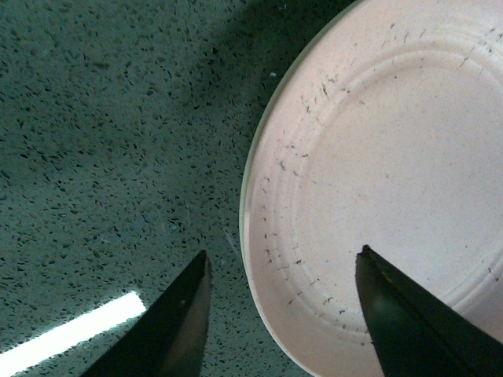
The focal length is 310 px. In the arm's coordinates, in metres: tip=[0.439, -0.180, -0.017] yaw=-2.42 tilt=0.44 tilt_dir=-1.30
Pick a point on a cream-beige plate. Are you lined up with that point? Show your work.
Cream-beige plate: pixel (376, 152)
Going straight down, the gripper lands at: (251, 228)
Gap right in the picture ≈ 0.073 m
Gap up in the picture ≈ 0.037 m
Picture right, in the arm's axes = (cos(yaw), sin(yaw)) = (cos(-2.42), sin(-2.42)) = (-0.751, -0.661)
Picture up, in the arm's axes = (-sin(yaw), cos(yaw)) = (0.661, -0.751)
Move = gap right × picture right + gap up × picture up = 0.073 × (-0.751, -0.661) + 0.037 × (0.661, -0.751) = (-0.030, -0.076) m
New position = tip + move = (0.439, -0.180) + (-0.030, -0.076) = (0.409, -0.256) m
Distance to move = √((-0.030)² + (-0.076)²) = 0.082 m
Lined up (within 0.02 m)? 0.082 ≥ 0.02, so no
